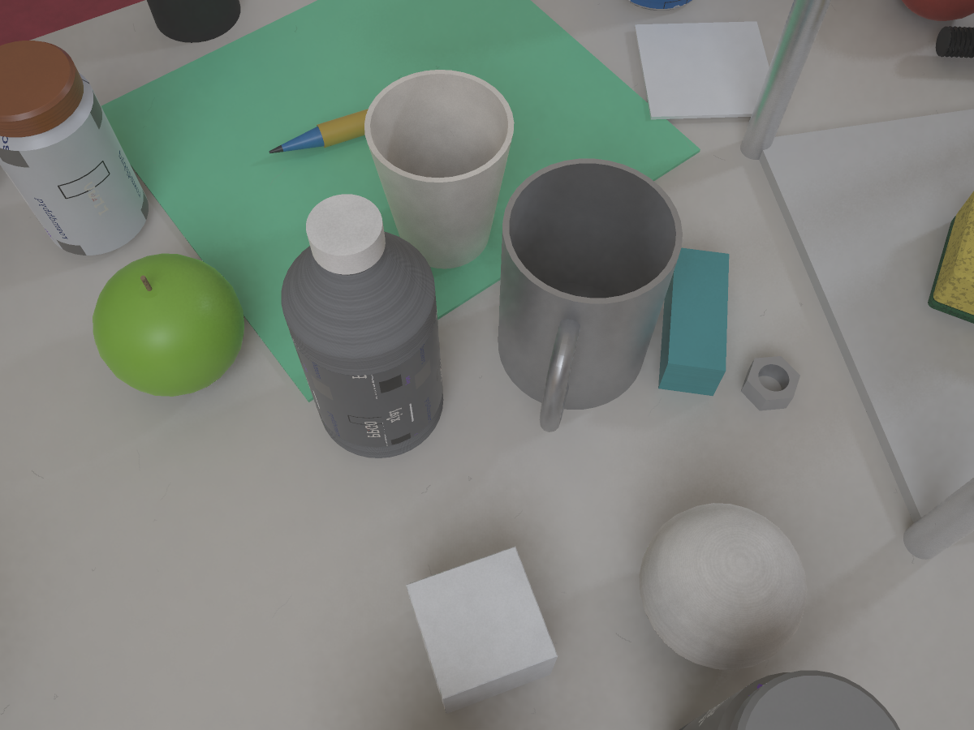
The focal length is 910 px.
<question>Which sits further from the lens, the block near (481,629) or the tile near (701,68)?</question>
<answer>the tile</answer>
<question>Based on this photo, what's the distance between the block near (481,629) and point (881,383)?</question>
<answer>26.1 centimetres</answer>
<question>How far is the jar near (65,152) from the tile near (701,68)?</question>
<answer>40.0 centimetres</answer>
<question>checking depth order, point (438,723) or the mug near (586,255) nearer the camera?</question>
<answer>point (438,723)</answer>
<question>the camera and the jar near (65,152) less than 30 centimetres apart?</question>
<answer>no</answer>
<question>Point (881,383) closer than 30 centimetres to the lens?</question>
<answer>no</answer>
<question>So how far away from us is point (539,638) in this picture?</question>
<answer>39.5 centimetres</answer>
